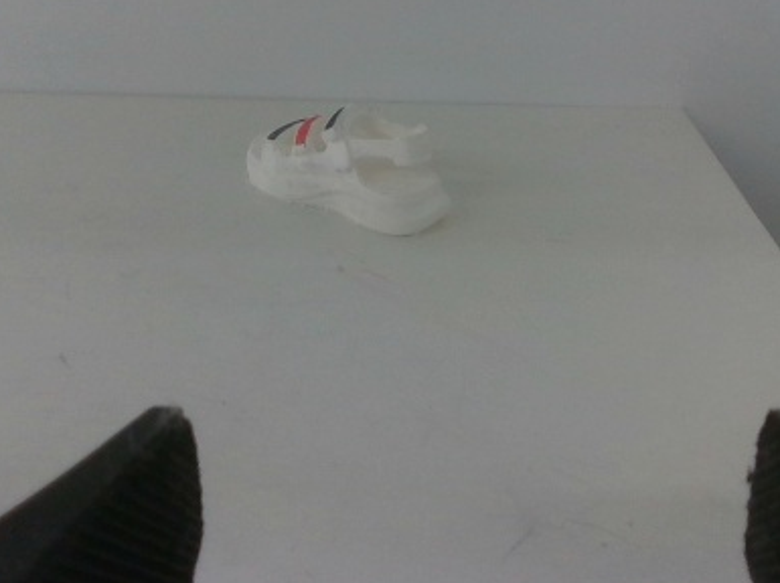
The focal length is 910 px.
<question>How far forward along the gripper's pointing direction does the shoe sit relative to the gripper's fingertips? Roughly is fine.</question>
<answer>36 centimeters</answer>
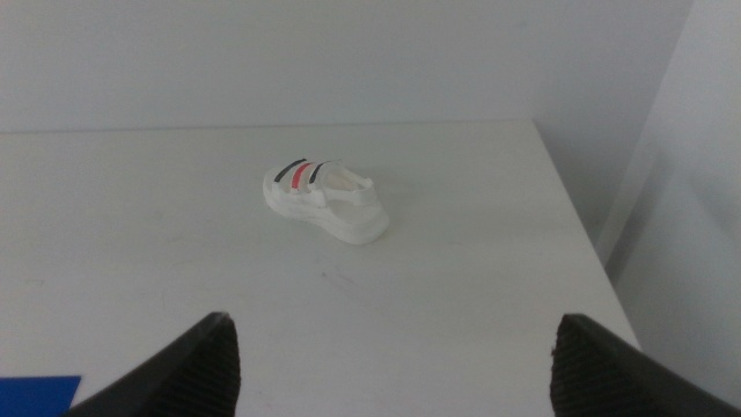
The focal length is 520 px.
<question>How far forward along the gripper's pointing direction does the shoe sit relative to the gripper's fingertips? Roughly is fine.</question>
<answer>33 centimeters</answer>
